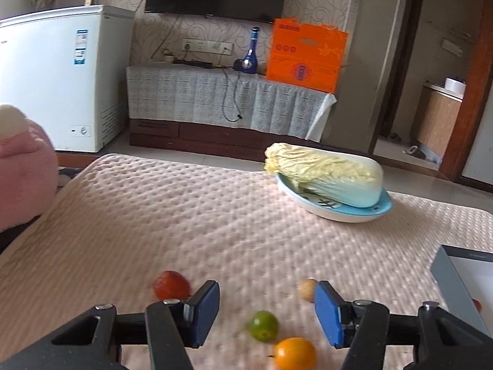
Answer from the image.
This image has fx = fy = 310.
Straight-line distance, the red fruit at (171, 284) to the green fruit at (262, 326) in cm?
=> About 9cm.
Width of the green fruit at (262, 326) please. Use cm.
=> About 3cm.
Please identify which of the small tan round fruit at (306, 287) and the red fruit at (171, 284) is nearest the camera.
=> The red fruit.
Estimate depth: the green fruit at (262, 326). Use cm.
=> About 25cm.
